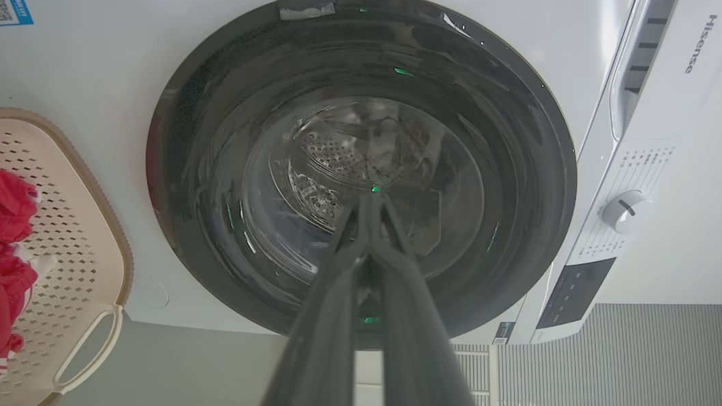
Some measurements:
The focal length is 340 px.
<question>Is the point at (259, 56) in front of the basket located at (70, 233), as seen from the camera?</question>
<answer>Yes.</answer>
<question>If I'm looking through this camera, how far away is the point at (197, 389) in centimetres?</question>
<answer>~89.8 centimetres.</answer>
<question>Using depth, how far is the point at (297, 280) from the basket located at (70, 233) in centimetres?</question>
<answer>~31.9 centimetres.</answer>
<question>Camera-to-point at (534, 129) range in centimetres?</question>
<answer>~32.2 centimetres.</answer>
